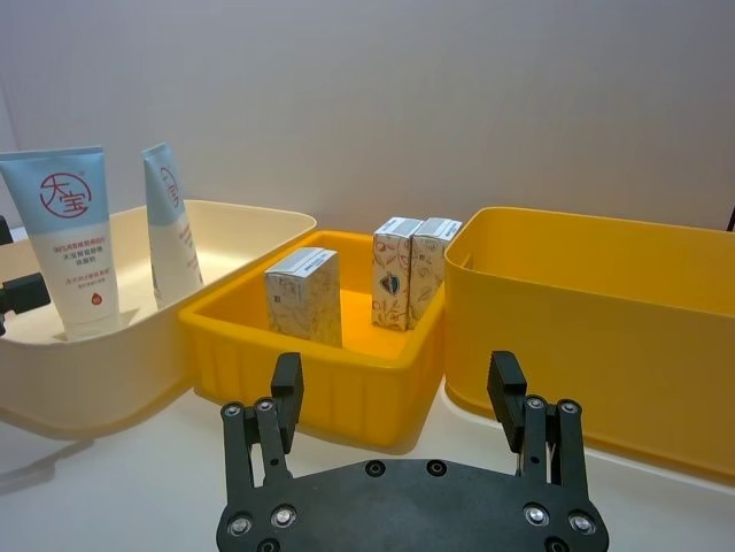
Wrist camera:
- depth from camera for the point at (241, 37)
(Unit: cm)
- 51.7 cm
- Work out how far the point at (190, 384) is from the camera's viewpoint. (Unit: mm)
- 365 mm
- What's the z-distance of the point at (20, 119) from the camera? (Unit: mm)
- 706 mm
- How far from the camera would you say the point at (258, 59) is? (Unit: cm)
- 51.9 cm
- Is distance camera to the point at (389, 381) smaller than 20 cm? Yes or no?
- No
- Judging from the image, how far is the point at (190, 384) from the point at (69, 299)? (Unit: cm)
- 14.0 cm
